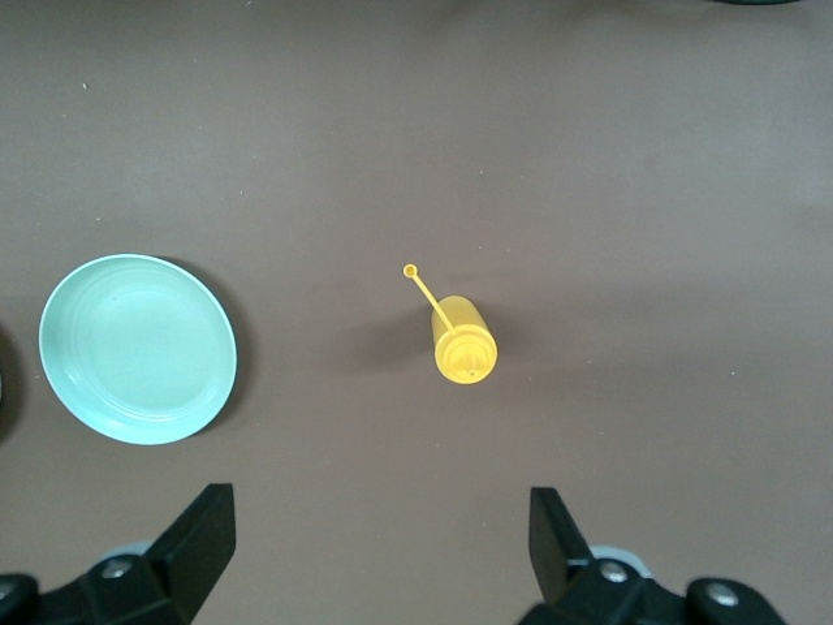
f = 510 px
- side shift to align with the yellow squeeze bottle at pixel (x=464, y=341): right 1.8 in
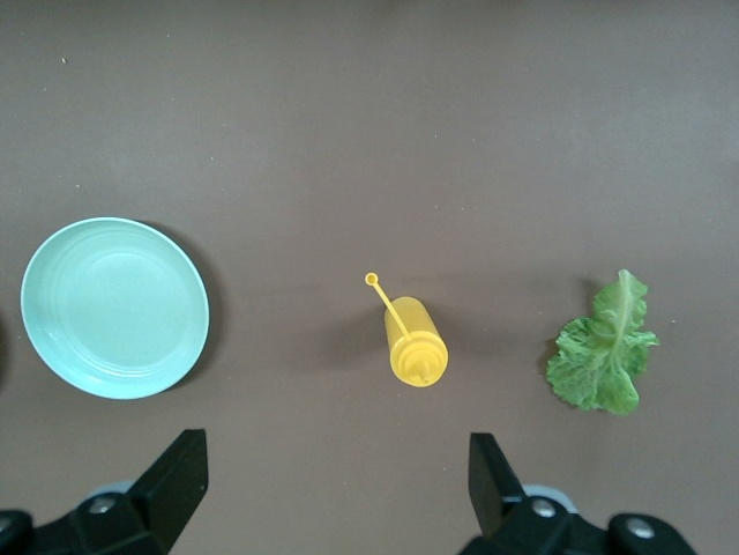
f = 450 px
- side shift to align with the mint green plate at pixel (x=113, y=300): left 10.7 in
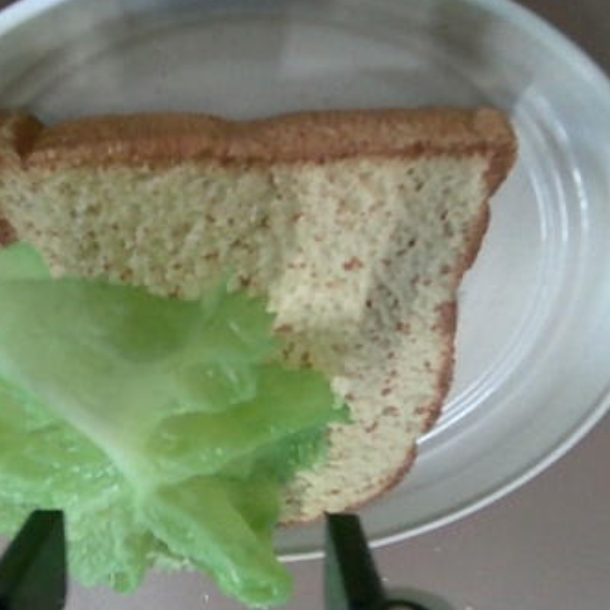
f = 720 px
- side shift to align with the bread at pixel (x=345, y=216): right 1.3 in
